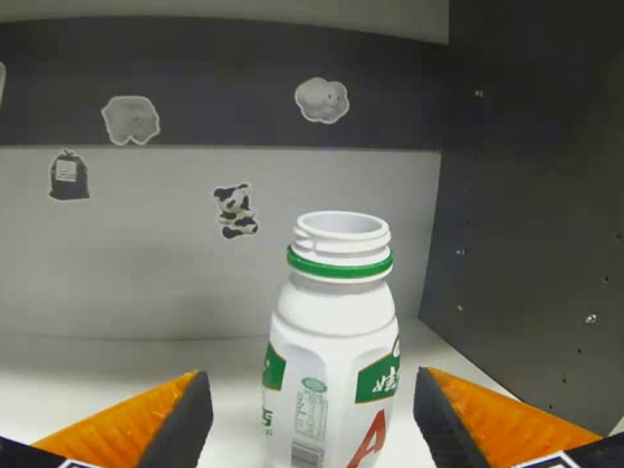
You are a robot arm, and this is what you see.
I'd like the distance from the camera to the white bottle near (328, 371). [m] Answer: 0.129 metres.
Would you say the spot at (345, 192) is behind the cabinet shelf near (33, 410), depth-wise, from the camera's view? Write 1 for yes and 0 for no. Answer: 1
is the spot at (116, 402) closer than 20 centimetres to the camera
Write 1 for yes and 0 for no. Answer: 0
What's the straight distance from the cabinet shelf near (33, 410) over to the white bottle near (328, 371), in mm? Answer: 264 millimetres.
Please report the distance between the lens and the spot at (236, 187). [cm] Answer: 33.1 centimetres.
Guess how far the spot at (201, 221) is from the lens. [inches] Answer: 13.1 inches.
